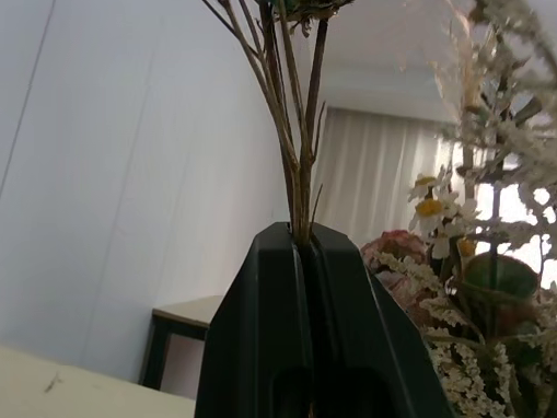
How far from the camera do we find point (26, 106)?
2.526ft

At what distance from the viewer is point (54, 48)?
805 mm

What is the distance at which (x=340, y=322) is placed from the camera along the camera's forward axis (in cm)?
6.5

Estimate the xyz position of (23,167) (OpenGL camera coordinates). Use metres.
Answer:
(-0.478, 0.077, -0.787)

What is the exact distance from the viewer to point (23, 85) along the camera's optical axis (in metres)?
0.75

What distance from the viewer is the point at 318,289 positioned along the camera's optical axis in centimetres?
7.2

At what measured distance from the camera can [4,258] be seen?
2.562 ft

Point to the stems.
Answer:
[299,188]

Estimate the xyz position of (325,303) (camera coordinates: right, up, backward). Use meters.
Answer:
(0.007, -0.015, -0.068)

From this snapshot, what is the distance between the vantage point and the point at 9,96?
727 millimetres

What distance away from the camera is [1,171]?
74.2 cm
